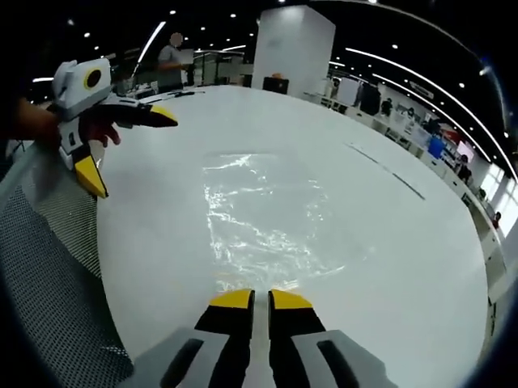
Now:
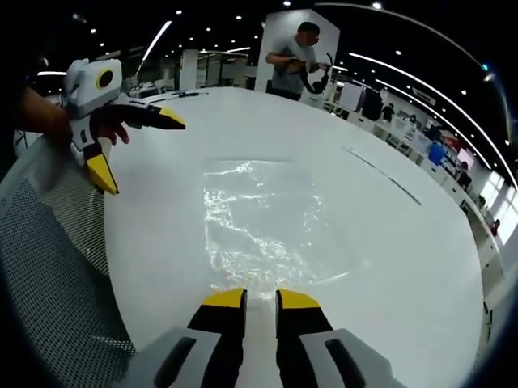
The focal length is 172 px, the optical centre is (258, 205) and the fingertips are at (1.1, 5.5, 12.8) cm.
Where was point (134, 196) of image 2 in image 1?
[129, 197]
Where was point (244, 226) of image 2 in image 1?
[247, 220]
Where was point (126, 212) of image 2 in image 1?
[121, 214]
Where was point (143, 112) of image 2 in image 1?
[134, 111]
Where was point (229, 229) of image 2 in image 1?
[233, 224]
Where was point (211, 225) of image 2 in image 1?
[214, 220]
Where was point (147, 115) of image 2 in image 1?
[138, 114]
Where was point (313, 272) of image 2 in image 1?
[320, 262]
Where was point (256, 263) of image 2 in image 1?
[263, 256]
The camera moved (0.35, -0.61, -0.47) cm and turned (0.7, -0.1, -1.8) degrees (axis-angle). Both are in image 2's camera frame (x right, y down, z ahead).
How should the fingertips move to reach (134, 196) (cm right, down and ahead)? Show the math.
In image 1: (129, 197)
Lens distortion: too large to triangulate
Depth by eye ≈ 19.8 cm
Right of the camera ≈ -17.6 cm
Down from the camera ≈ -1.4 cm
From the fingertips = (right, down, depth) − fingertips = (-17.6, -1.4, 19.8) − (1.1, 5.5, 12.8) = (-18.7, -6.9, 7.0) cm
Would closing now pinch that exact spot? no
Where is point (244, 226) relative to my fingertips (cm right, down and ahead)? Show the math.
In image 1: (247, 220)
Lens distortion: small
Corrected for the turn = (247, 220) rotated by (-0.7, 0.1, 1.8) degrees = (247, 222)
Shift in y = 222 − 226 = -4 px, too small to triangulate
Depth by eye ≈ 19.2 cm
Right of the camera = (x − centre x) × depth / focal length = (244 − 258) × 19.2 / 172 = -1.6 cm
Down from the camera = (y − centre y) × depth / focal length = (226 − 205) × 19.2 / 172 = 2.3 cm
From the fingertips = (right, down, depth) − fingertips = (-1.6, 2.3, 19.2) − (1.1, 5.5, 12.8) = (-2.7, -3.2, 6.4) cm
Would closing now pinch that exact spot? no
